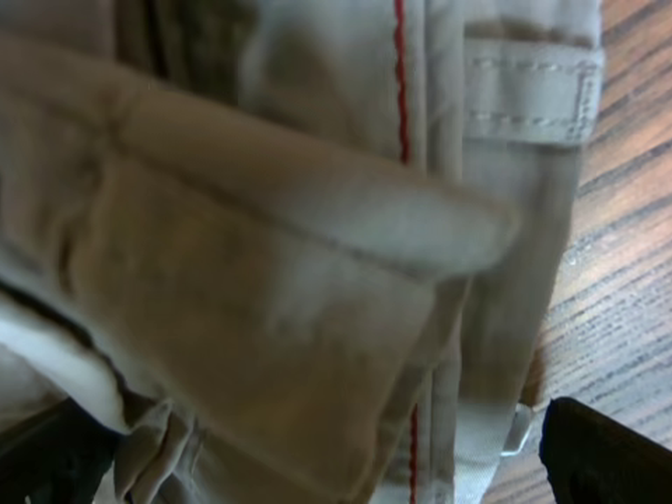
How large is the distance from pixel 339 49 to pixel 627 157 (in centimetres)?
5.4

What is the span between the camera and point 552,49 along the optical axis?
0.071 meters

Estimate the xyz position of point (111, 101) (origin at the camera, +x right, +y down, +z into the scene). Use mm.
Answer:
(-33, -22, 66)

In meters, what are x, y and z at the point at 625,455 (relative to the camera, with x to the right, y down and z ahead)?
(0.045, 0.032, 0.071)

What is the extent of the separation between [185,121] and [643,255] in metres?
0.085

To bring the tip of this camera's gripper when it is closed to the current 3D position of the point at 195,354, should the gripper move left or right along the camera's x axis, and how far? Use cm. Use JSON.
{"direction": "left", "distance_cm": 2.1}

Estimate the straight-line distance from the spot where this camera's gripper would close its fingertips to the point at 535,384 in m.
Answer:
0.047

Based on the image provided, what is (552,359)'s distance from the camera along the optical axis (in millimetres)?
97

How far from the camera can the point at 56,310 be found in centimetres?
7.7

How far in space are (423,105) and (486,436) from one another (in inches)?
2.69

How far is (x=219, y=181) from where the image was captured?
67 mm

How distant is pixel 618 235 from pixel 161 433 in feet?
0.319

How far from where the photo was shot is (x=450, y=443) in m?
0.092

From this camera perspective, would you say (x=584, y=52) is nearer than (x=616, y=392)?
Yes

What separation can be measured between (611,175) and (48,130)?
3.68 inches

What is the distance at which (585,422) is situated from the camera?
0.082 m

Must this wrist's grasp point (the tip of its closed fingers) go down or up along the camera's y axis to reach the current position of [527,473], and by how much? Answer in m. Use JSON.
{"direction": "down", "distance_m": 0.020}

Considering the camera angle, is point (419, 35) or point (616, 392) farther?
point (616, 392)

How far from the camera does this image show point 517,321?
8.6 centimetres

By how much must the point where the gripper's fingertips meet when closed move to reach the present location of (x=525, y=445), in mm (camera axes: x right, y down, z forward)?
(47, 12, 12)

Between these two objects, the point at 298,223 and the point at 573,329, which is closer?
the point at 298,223

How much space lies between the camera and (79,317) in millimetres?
76

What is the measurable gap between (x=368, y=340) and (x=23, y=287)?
0.193 ft

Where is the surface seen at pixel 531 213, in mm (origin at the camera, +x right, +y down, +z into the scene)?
(34, -7, 79)

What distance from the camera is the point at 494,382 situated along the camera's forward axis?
0.294ft
